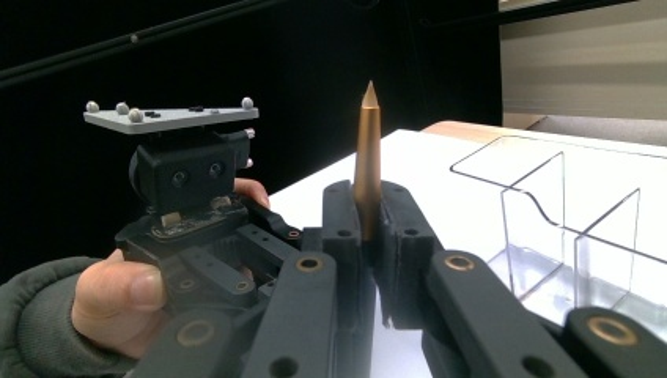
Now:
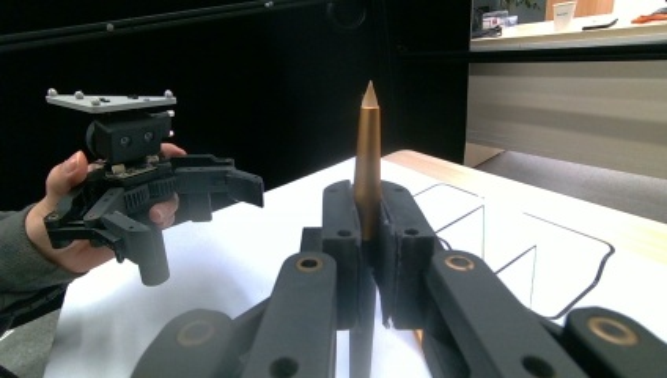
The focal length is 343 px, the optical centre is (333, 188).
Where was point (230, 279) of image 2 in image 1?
hidden
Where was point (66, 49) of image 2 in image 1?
[98, 65]
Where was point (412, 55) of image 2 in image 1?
[436, 27]
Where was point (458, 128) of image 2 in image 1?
[493, 96]
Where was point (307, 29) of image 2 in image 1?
[324, 14]
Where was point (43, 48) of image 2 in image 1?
[77, 67]
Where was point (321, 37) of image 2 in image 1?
[339, 20]
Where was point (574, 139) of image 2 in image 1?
[627, 92]
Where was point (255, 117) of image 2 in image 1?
[282, 110]
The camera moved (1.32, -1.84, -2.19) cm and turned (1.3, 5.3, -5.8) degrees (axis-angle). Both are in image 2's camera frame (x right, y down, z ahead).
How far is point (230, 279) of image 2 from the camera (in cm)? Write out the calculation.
Same point in image 1: hidden, so can't triangulate
Estimated depth ≈ 38.8 cm
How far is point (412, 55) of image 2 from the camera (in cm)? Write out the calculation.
Same point in image 1: (436, 27)
Lens distortion: small
Without the rotation = (436, 27) rotated by (-1.3, -5.3, 5.8) degrees = (416, 49)
Disparity in y = 49 - 55 = -6 px, too small to triangulate
Estimated depth ≈ 141.4 cm
